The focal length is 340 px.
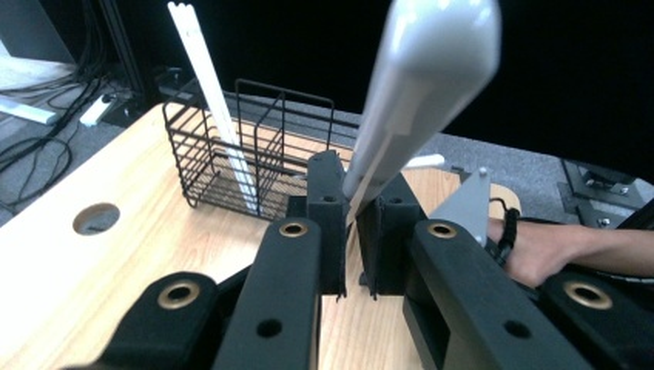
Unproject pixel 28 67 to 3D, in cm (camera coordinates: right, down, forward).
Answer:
(-159.0, -63.0, 177.2)

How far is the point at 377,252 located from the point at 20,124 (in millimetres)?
1944

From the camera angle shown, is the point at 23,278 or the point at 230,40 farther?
the point at 230,40

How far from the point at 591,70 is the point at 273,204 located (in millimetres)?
1108

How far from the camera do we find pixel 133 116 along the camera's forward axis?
1563 mm

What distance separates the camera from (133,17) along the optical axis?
1290mm

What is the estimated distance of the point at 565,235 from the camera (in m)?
0.339

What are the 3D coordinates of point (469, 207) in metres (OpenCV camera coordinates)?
(0.111, 0.017, 0.260)

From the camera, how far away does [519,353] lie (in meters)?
0.045

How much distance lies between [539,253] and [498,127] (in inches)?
40.76

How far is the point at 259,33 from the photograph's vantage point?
3.383 feet

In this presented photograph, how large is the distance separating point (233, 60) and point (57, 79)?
4.093 ft

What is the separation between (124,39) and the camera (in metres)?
1.309

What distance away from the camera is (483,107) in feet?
3.870

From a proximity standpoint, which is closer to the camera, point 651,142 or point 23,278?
point 23,278

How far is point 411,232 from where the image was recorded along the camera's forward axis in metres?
0.085

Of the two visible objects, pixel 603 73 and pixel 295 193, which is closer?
pixel 295 193

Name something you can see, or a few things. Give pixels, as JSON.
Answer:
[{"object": "white utensil", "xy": [417, 99]}]
